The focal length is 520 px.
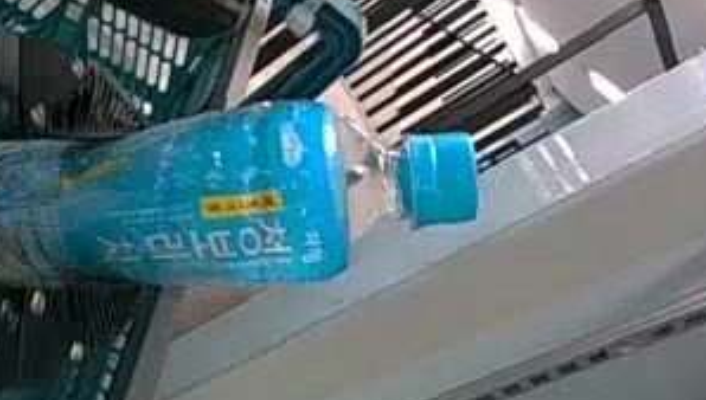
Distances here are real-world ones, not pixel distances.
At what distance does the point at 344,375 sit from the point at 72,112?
0.551 ft

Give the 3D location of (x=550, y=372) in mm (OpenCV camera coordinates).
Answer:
(93, 82, 253)

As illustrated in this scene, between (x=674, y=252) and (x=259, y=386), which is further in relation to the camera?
(x=259, y=386)

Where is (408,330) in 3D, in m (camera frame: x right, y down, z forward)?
(0.024, 0.058, 0.232)

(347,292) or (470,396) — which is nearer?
(347,292)

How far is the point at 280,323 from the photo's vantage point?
0.236m

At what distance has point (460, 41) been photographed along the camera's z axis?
11.789 ft

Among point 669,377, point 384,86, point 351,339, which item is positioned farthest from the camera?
point 384,86

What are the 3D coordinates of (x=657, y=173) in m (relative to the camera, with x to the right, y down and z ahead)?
(0.109, -0.009, 0.197)

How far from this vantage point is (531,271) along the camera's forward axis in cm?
21.8

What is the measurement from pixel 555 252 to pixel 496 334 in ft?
0.163

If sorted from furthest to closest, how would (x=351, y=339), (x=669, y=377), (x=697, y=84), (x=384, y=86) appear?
(x=384, y=86)
(x=669, y=377)
(x=351, y=339)
(x=697, y=84)

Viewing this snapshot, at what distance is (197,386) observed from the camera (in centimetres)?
24.2

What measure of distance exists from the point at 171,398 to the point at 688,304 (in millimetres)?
240

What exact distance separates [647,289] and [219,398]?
201 millimetres

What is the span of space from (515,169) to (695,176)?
0.061 m

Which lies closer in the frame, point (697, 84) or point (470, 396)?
point (697, 84)

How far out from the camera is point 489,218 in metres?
0.212

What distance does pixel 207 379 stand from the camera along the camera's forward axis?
0.241m

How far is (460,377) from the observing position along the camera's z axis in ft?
0.832

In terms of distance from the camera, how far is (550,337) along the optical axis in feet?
0.791

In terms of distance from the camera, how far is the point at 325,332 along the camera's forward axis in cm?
22.9

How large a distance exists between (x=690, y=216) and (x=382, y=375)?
14.4 centimetres
